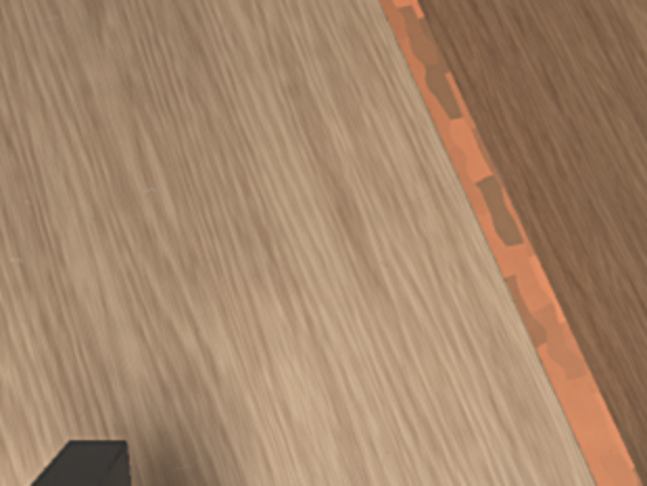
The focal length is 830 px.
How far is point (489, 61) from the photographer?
1117mm

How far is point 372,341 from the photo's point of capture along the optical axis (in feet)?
1.14

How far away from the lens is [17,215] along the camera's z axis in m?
0.36

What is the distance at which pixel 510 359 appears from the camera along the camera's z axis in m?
0.35

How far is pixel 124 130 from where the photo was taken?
379mm

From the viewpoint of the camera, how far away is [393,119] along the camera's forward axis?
0.39m
